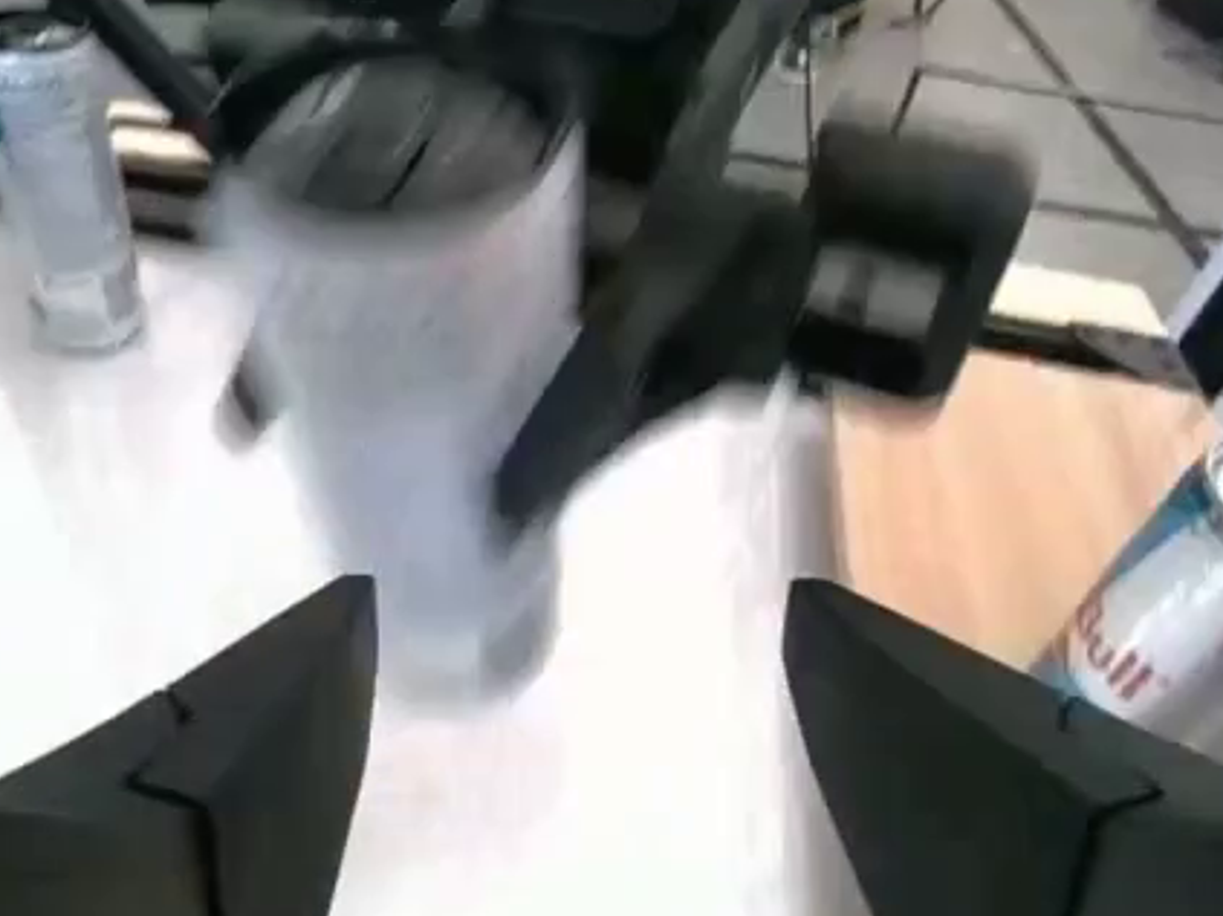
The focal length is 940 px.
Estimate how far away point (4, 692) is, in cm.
34.7
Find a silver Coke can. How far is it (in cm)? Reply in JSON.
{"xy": [27, 53], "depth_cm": 38.7}
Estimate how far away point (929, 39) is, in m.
3.41
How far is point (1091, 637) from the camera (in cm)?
25.2
